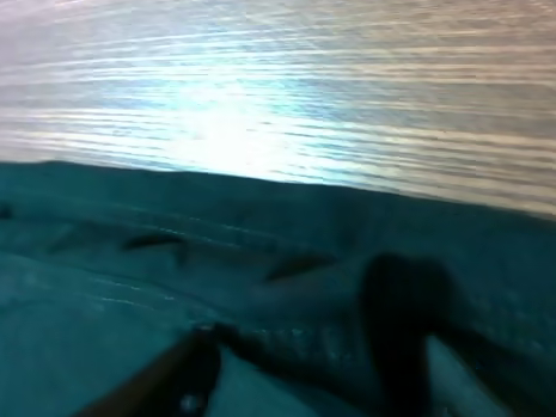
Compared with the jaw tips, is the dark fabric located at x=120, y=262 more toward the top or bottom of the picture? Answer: top
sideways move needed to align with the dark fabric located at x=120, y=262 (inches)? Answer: 3.3 inches to the left
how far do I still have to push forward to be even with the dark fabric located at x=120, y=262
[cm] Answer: around 6.2 centimetres
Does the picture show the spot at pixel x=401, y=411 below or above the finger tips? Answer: below
